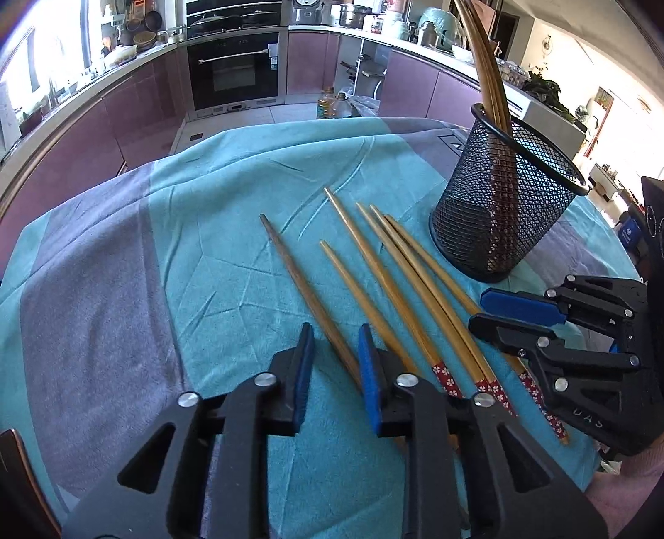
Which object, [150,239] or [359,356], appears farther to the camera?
[150,239]

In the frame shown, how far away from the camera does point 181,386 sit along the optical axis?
0.323 ft

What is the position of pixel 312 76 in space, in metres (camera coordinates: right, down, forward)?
(-0.200, -1.718, 1.815)

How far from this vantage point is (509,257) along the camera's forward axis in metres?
0.130

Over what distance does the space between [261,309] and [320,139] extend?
16.9 cm

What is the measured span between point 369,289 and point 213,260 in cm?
9.3

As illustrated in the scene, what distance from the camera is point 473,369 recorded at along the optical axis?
117 millimetres

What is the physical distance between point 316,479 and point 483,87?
225 millimetres

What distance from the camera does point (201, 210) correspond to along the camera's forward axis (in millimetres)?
159

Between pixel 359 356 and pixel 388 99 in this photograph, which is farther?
pixel 388 99

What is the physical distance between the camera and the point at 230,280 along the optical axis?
135 mm

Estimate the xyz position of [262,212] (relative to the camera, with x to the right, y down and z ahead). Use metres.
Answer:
(-0.049, -0.037, 0.165)

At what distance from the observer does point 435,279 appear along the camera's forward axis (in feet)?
0.489

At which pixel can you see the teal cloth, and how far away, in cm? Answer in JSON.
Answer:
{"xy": [206, 208], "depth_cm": 16.1}

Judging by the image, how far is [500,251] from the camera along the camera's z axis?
12.9 centimetres

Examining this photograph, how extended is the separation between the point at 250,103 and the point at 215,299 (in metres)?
2.387

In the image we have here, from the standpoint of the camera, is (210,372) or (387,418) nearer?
(387,418)

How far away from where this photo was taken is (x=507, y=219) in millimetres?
115
